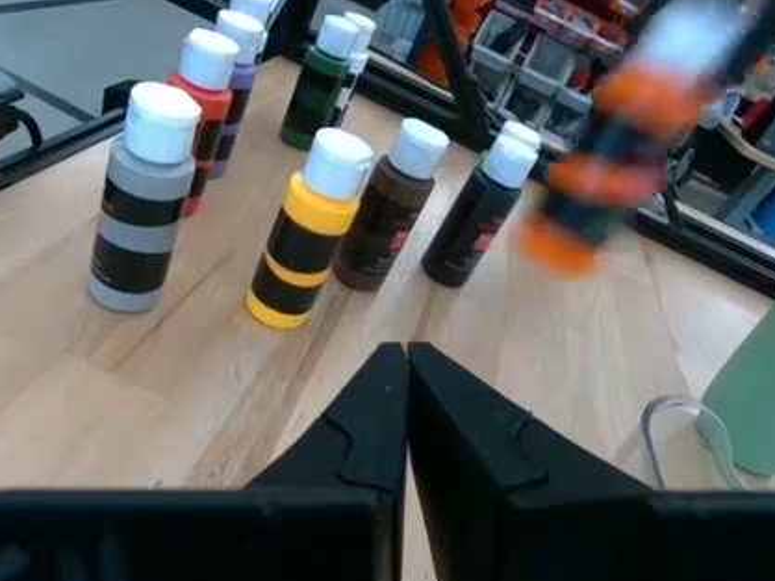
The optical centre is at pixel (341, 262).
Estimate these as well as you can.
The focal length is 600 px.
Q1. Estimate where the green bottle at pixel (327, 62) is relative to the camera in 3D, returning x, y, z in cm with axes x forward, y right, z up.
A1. [43.9, -1.2, 14.7]

